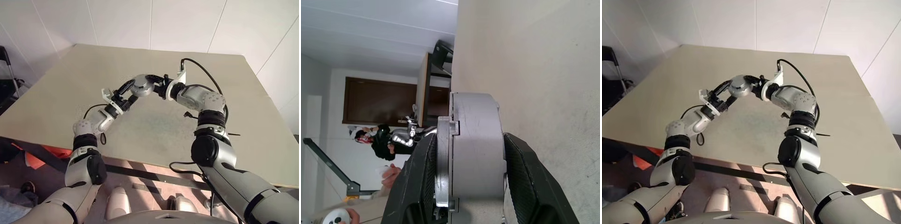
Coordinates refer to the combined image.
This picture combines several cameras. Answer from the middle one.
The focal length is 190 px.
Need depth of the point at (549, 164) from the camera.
21.1 centimetres

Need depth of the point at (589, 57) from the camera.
17.6 centimetres

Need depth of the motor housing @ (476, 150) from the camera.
8.4 centimetres

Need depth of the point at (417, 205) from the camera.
6.2 centimetres

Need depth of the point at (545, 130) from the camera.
22.1 centimetres

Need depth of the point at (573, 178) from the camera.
18.1 centimetres

